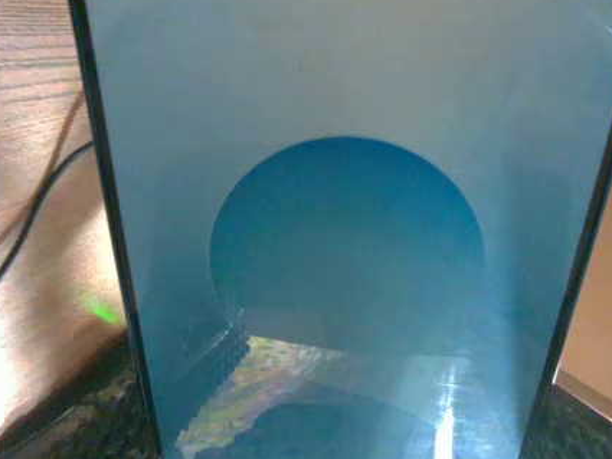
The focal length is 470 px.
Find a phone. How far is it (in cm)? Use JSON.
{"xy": [360, 128], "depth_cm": 7.1}
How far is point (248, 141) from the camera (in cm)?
7.1
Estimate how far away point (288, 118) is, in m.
0.07
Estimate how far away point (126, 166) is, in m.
0.07
